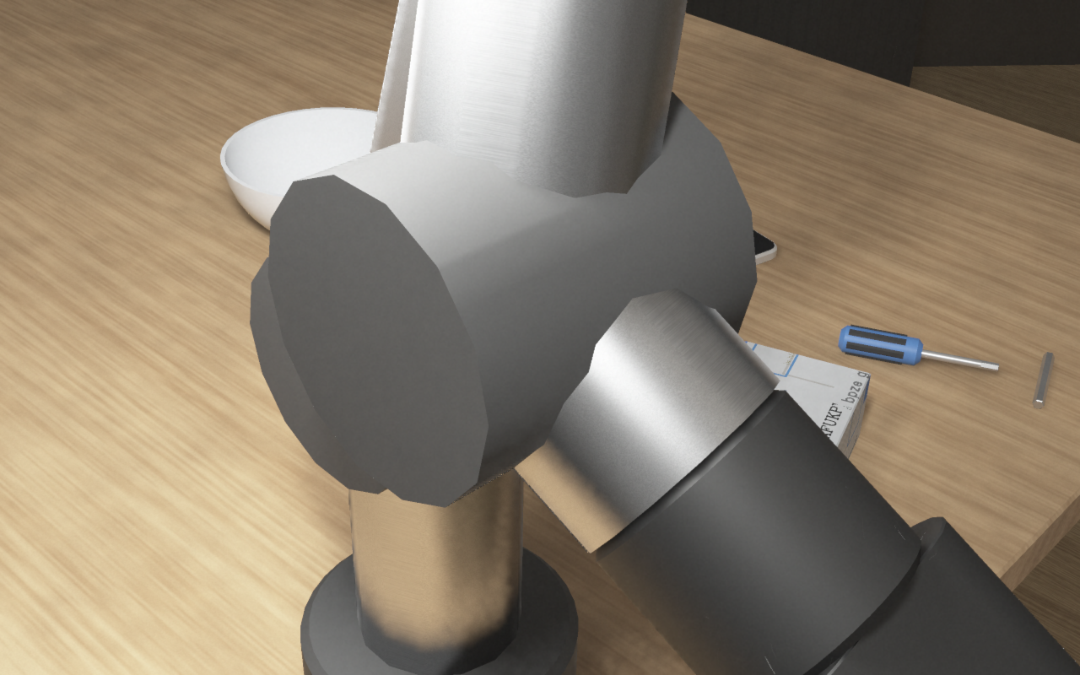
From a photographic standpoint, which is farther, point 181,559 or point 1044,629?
point 181,559

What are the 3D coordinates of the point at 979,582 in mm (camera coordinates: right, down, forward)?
(118, 66, 372)

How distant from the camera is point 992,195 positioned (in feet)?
3.338

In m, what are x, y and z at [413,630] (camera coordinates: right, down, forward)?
(-0.051, 0.119, 0.563)

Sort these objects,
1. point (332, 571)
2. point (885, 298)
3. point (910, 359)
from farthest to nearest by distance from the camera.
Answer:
1. point (885, 298)
2. point (910, 359)
3. point (332, 571)

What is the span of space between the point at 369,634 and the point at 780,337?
1.222 ft

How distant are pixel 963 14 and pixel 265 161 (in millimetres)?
2795

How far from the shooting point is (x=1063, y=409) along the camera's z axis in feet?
2.622

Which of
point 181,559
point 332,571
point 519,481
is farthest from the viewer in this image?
point 181,559

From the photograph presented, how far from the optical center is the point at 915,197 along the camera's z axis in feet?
3.320

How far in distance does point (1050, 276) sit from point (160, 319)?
0.578 m

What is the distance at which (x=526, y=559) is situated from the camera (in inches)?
25.02

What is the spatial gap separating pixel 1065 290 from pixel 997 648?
59.9 cm

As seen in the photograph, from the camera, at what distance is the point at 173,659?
62.8 centimetres

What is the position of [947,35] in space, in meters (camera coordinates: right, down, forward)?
(1.005, -0.745, 3.421)

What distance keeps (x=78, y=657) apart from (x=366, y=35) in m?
0.751

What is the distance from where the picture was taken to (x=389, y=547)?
0.542 m

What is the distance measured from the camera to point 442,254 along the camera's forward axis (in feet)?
1.061

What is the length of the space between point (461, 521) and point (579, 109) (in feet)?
0.757

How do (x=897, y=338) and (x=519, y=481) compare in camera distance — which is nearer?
(x=519, y=481)

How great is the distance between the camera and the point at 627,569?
1.183ft

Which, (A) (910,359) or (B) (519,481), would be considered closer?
(B) (519,481)

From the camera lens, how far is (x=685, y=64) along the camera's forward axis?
1.209 m
